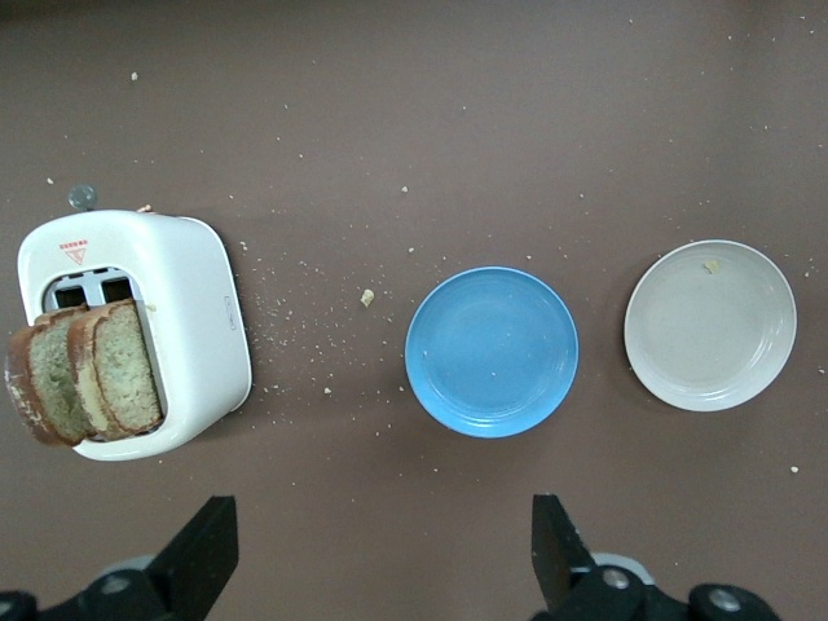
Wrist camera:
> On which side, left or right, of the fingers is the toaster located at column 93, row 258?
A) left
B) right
A
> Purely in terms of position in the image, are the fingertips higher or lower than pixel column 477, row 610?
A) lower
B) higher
B
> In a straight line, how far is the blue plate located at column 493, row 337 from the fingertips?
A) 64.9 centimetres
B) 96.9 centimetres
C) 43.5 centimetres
C
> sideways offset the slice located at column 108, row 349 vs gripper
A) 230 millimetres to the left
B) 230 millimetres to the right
A
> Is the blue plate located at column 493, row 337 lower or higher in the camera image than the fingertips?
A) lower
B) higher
B
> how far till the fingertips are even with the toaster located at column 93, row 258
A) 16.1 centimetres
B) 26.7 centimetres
B
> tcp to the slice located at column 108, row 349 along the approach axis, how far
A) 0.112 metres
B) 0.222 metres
B
